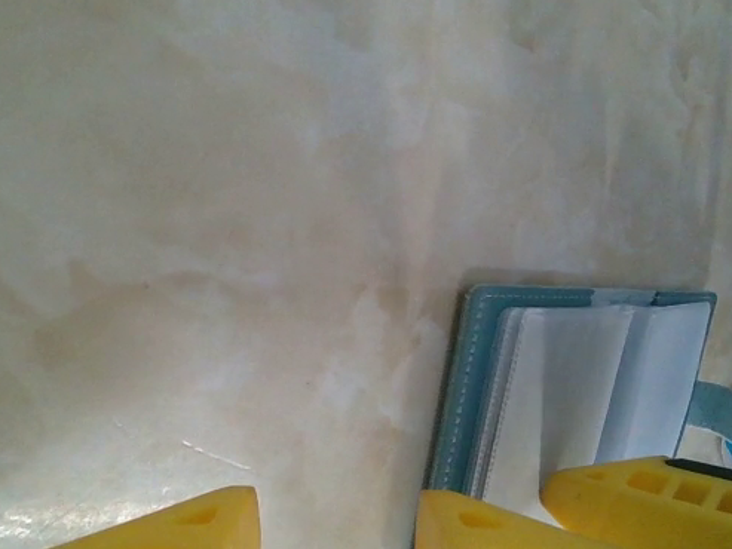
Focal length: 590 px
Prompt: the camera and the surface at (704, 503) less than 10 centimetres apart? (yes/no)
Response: no

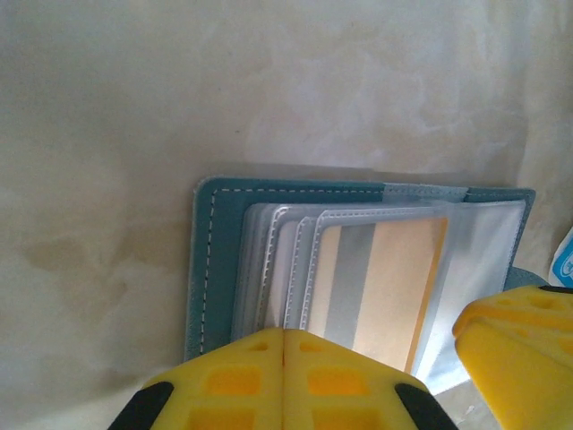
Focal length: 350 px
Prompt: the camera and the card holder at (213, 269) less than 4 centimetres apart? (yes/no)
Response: no

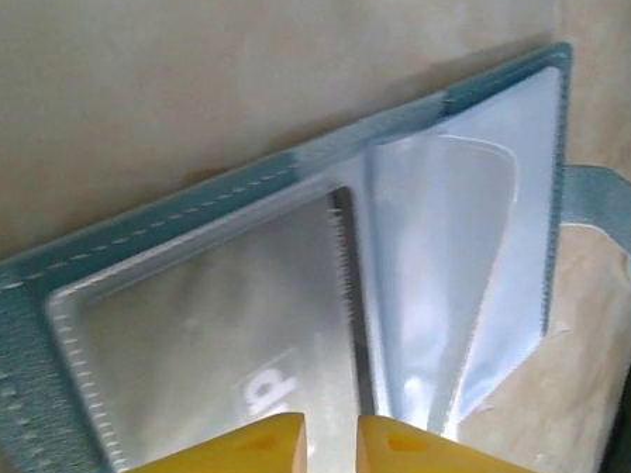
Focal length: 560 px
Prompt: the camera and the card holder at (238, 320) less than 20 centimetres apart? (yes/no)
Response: yes

